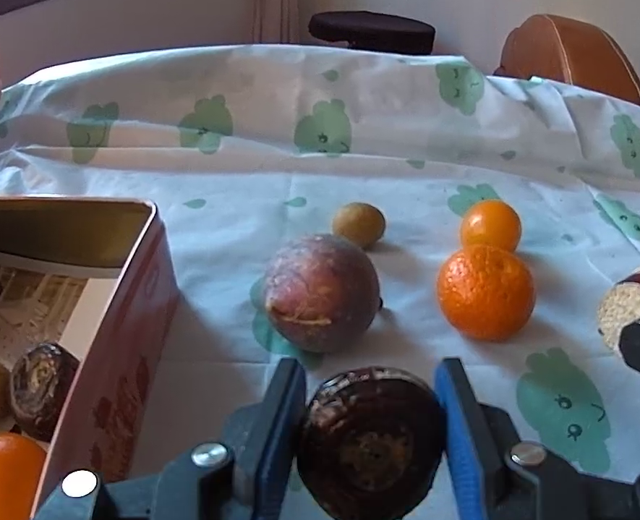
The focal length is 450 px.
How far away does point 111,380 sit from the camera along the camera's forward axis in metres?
0.130

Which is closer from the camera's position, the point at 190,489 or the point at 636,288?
the point at 190,489

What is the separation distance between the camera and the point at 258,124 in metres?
0.330

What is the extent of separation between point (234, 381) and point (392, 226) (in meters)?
0.136

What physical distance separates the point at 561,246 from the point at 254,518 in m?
0.252

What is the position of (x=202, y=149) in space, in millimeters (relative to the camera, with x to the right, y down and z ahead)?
(-86, -79, 304)

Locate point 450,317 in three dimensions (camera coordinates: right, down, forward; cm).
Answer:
(5.7, 2.6, 18.7)

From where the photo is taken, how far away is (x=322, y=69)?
1.102 feet

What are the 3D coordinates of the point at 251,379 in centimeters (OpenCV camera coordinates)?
(-2.8, 4.8, 17.2)

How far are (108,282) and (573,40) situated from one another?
1.417 metres

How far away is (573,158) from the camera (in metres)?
0.326

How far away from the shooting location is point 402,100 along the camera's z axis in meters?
0.335

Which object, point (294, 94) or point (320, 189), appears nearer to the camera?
point (320, 189)

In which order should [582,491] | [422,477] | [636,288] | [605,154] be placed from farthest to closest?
[605,154]
[636,288]
[422,477]
[582,491]

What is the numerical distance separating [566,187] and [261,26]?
7.114 ft

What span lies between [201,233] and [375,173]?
0.132 metres

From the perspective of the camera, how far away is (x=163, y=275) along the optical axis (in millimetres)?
182

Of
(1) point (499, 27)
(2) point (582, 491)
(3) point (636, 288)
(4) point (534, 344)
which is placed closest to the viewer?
(2) point (582, 491)

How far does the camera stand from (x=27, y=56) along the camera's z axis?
0.937 metres

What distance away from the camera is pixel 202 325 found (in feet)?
0.632

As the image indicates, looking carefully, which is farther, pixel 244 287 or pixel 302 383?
pixel 244 287

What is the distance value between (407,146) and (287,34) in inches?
82.71

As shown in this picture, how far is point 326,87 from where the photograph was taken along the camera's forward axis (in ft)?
1.091
